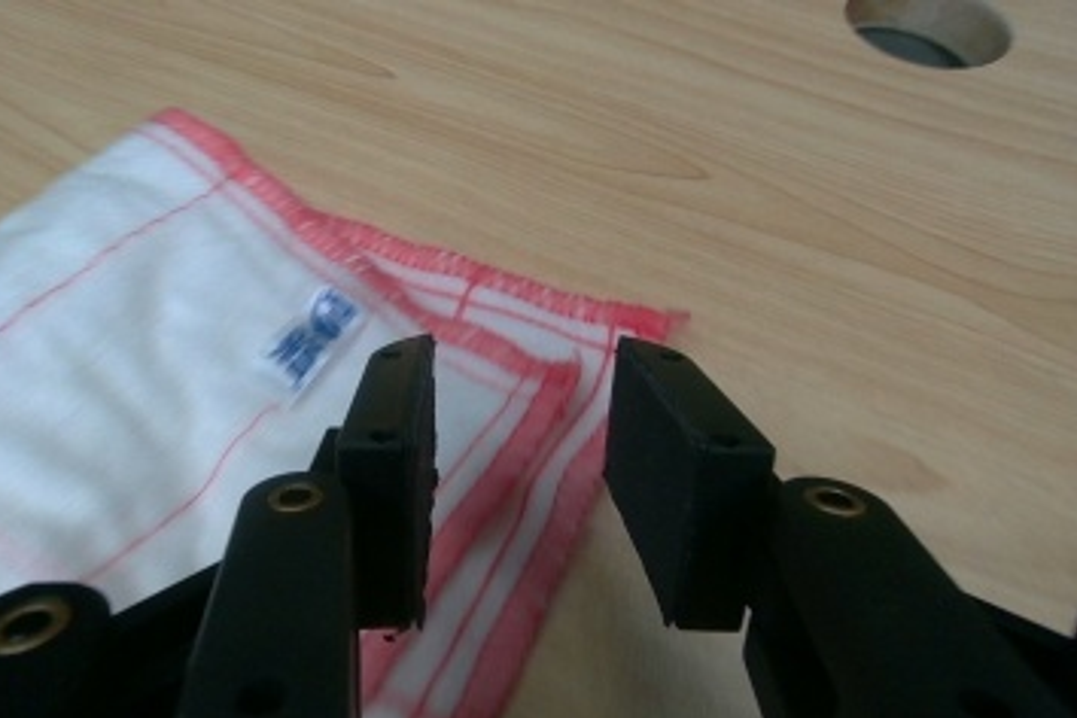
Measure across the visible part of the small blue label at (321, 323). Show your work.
Actual size ≈ 2.2 cm
Edges: (287, 369), (342, 296)
Apparent size = √((342 − 287)² + (369 − 296)²) = 91 px
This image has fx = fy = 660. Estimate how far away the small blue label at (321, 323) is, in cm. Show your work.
Distance from the camera = focal length × actual size / apparent size = 660 × 2.2 / 91 = 16.0 cm
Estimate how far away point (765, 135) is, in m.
0.187
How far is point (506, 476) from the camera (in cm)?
13.4
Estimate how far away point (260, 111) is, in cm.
19.6
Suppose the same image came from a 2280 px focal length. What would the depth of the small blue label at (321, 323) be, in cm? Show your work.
Distance from the camera = focal length × actual size / apparent size = 2280 × 2.2 / 91 = 55.1 cm
